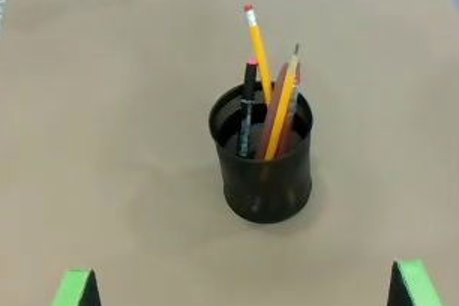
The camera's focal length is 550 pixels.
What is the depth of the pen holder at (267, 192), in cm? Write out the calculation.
Real span: about 12.0 cm
Edges: (261, 84), (261, 222)
Span in the image = 222 - 84 = 138 px
Depth = focal length * real span / span in the image = 550 * 12.0 / 138 = 47.8 cm
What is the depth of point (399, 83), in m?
0.569
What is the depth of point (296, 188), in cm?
45.6
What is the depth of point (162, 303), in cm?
44.3
